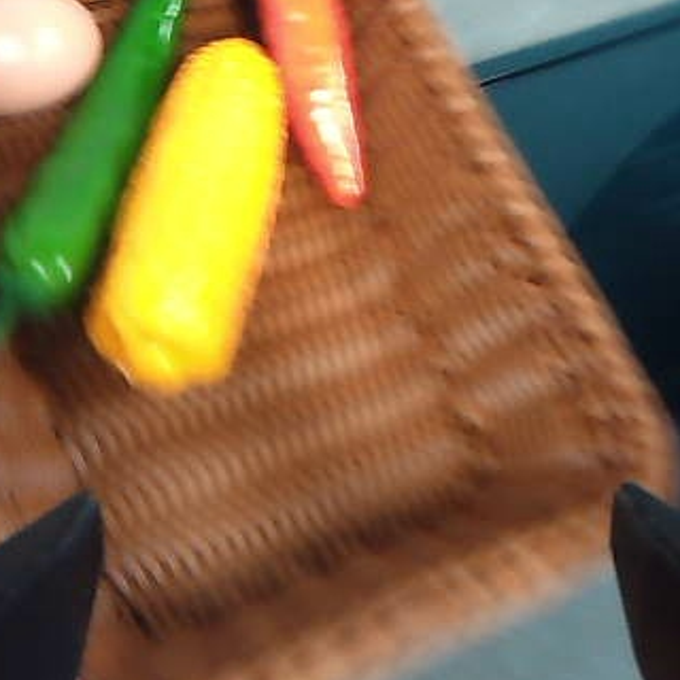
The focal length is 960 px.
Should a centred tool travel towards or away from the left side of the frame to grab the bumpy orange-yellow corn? towards
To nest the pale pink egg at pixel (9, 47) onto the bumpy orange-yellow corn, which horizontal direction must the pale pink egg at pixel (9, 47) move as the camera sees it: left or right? right
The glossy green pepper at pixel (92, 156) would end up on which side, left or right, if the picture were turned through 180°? right
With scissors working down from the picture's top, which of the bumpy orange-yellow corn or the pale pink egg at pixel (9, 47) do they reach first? the pale pink egg
